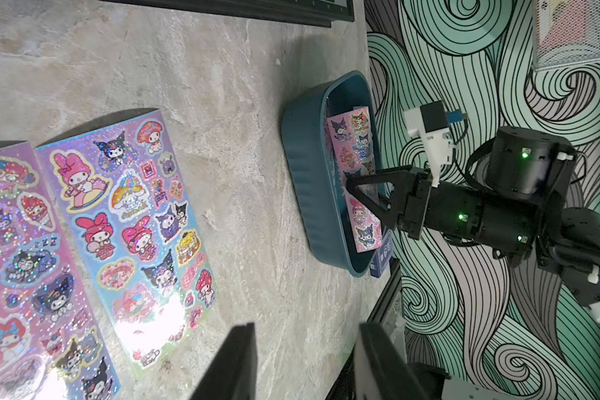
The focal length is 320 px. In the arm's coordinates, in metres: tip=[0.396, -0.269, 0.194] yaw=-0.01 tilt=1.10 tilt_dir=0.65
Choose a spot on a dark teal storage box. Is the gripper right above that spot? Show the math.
Dark teal storage box: at (324, 200)
Where the gripper would land: (50, 263)
Error right in the picture ≈ 0.253 m
Error up in the picture ≈ 0.031 m
Picture right, in the arm's axes = (cos(yaw), sin(yaw)) = (cos(-0.01), sin(-0.01)) = (1.000, -0.010)
Picture up, in the arm's axes = (-sin(yaw), cos(yaw)) = (0.010, 1.000)
Move = error right × picture right + error up × picture up = 0.253 × (1.000, -0.010) + 0.031 × (0.010, 1.000) = (0.253, 0.028) m
New position = tip + move = (0.396, -0.269) + (0.253, 0.028) = (0.649, -0.241) m
Length of the move = √(0.253² + 0.028²) = 0.255 m
Lined up (within 0.02 m)? 0.255 ≥ 0.02, so no
